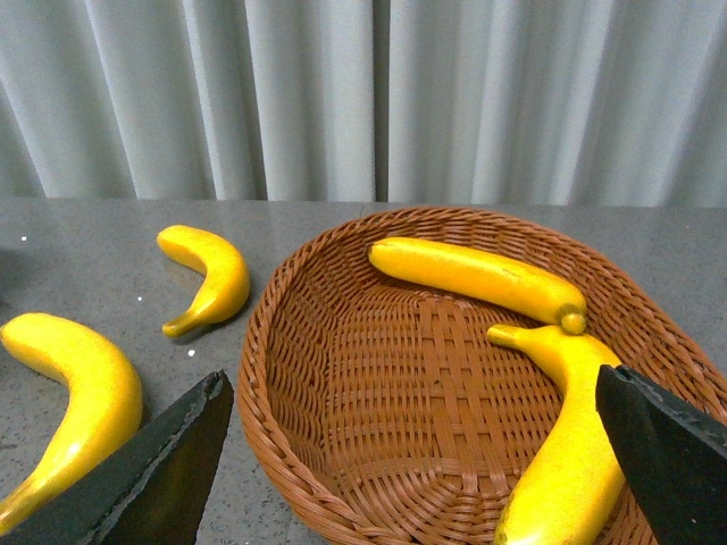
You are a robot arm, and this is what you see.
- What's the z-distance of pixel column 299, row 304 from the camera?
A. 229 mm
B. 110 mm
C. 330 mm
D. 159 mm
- C
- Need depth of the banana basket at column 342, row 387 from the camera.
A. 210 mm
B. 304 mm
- B
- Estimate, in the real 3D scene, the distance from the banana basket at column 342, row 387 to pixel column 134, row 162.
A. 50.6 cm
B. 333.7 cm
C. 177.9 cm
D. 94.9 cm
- A
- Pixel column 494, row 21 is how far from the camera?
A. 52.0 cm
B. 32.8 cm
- A
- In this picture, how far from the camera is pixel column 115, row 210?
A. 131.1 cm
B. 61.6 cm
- B
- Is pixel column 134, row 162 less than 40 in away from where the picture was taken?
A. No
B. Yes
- B
